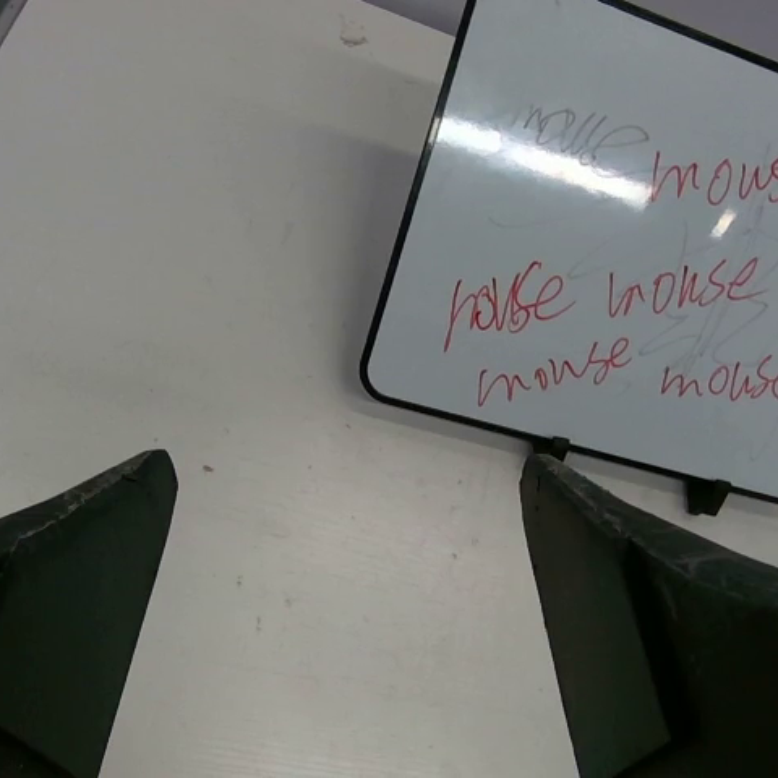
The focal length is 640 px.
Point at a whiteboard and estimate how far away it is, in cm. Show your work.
Pixel: (644, 268)
Opposite edges: (604, 454), (721, 45)
Span in pixels = sqrt((721 - 604)^2 + (454 - 45)^2) = 425 px
Real span: about 29.0 cm
Depth = focal length * real span / span in pixels = 640 * 29.0 / 425 = 43.7 cm
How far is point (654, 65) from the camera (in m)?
0.414
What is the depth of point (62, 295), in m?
0.452
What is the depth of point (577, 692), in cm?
10.9
